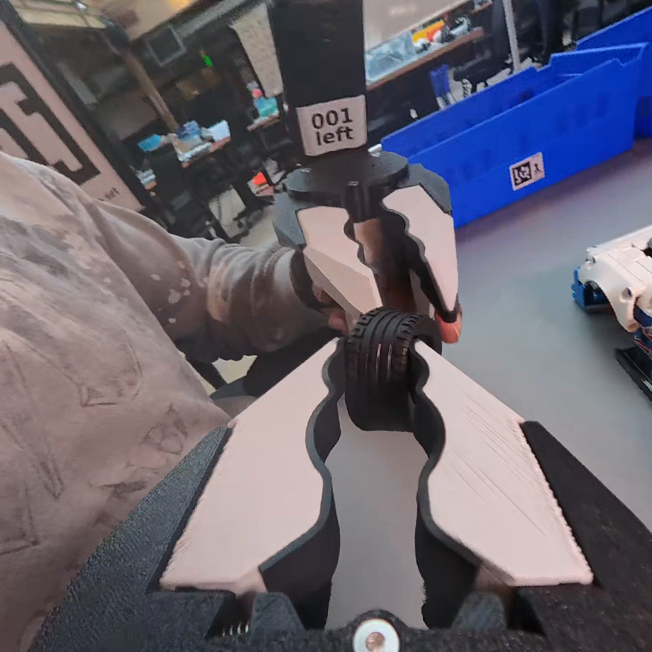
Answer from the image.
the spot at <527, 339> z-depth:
11.7 in
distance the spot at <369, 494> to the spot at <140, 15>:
281.6 in
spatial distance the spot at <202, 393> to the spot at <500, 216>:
15.8 in
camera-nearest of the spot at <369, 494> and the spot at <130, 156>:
the spot at <369, 494>
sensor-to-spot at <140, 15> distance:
232.6 in
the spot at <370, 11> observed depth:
85.8 in
